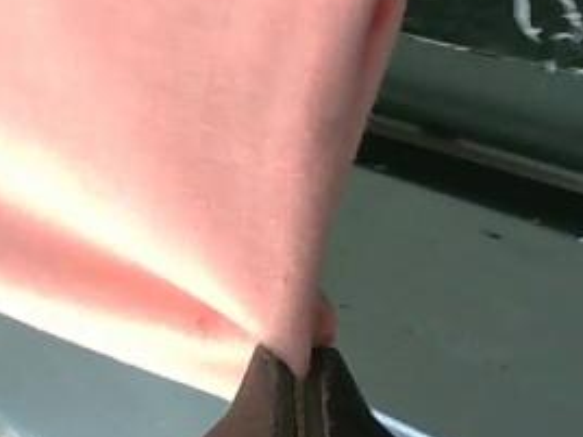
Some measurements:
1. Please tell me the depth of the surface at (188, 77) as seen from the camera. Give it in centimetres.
16.5 cm
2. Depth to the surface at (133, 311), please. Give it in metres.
0.175 m
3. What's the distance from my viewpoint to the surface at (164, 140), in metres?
0.169 m
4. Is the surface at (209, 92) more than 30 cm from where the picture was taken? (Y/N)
N
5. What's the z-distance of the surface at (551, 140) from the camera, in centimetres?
19.4 cm
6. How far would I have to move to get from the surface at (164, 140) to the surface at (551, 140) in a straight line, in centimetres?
8.8 cm
